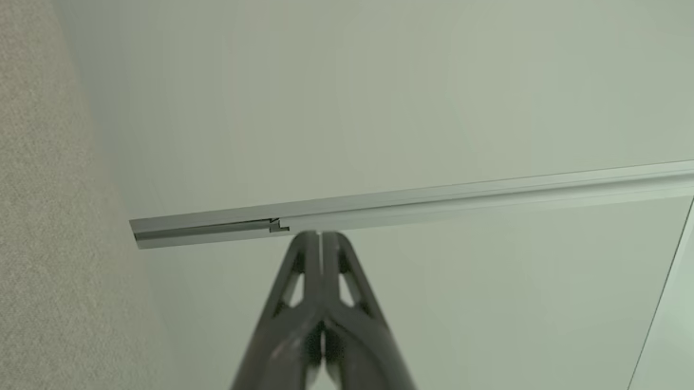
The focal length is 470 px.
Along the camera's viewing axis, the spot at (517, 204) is eighty centimetres out.
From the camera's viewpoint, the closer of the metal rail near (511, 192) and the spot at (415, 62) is the spot at (415, 62).
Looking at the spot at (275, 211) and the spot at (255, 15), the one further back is the spot at (275, 211).
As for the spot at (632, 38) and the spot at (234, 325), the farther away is the spot at (234, 325).
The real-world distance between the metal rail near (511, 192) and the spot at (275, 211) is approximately thirty-nine centimetres.
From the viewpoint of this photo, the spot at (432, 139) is seventy-two centimetres away.
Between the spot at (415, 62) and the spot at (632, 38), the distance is thirty-two centimetres.
